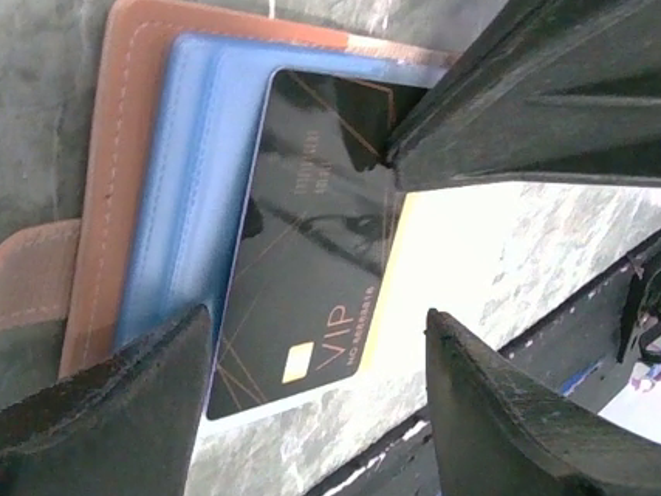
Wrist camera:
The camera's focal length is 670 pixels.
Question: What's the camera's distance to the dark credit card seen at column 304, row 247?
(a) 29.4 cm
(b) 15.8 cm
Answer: b

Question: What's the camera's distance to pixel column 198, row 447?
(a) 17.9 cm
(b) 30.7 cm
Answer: a

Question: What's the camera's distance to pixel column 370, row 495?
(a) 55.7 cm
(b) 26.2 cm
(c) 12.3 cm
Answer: b

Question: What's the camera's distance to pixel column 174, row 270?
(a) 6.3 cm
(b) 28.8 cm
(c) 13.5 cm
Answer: c

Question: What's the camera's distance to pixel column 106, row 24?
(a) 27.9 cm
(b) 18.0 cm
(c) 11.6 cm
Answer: c

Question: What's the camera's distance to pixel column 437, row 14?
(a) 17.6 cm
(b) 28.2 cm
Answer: a

